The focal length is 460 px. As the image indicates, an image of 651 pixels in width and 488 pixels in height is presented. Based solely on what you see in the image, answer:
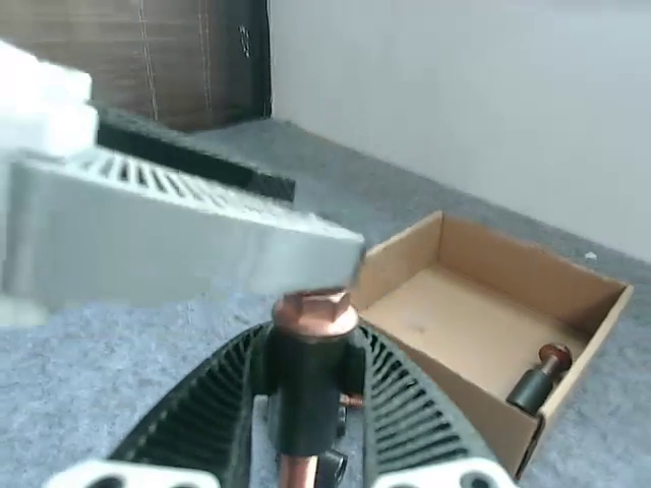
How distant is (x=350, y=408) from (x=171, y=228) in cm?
22.7

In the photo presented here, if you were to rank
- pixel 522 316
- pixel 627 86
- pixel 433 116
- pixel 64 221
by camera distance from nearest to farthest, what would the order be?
pixel 64 221 < pixel 522 316 < pixel 627 86 < pixel 433 116

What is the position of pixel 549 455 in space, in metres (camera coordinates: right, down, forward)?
(0.118, 0.117, 0.254)

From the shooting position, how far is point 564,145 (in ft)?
1.474

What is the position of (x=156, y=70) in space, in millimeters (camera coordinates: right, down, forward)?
(-253, -245, 648)

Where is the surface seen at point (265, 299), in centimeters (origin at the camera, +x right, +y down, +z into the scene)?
(-5.6, 4.4, 36.5)

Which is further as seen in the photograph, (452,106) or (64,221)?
(452,106)

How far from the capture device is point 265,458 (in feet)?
0.810

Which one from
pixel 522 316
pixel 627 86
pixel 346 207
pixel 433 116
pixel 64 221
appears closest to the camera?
pixel 64 221

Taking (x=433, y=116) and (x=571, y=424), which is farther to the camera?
(x=433, y=116)

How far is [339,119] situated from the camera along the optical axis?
0.665 m

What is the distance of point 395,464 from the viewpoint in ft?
0.253

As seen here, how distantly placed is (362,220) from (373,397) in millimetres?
396

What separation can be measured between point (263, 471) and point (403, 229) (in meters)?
0.286

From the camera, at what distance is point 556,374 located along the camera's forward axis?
0.294 meters

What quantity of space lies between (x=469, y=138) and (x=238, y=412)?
1.600 feet

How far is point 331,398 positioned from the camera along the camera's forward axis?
116 millimetres

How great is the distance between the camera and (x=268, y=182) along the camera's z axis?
5.67 inches

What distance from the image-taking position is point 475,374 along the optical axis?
300 mm

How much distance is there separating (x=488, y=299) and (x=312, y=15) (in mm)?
475

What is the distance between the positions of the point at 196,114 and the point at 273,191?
632 millimetres

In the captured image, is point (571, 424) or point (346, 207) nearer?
point (571, 424)

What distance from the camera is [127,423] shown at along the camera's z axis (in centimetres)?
26.3
